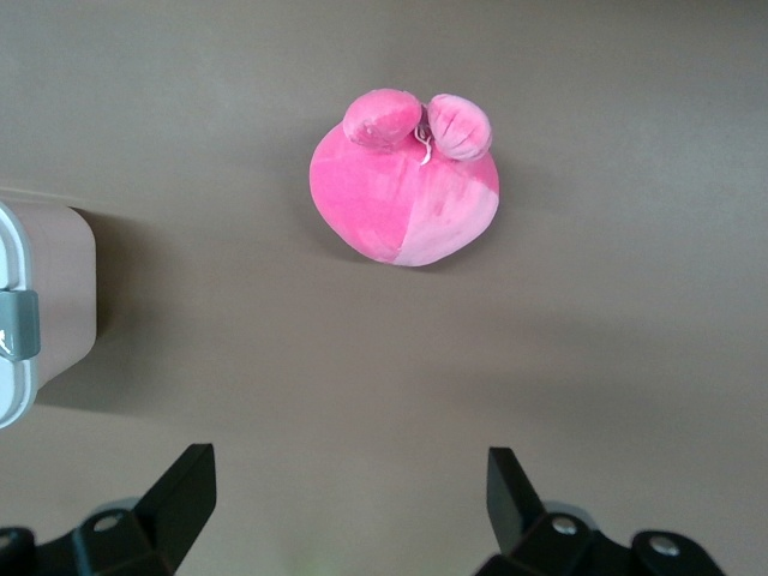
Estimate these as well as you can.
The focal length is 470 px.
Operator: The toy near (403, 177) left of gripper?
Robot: Nope.
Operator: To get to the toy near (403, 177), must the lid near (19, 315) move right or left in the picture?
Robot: Right.
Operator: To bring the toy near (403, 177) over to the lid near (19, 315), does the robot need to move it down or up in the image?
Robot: Down.
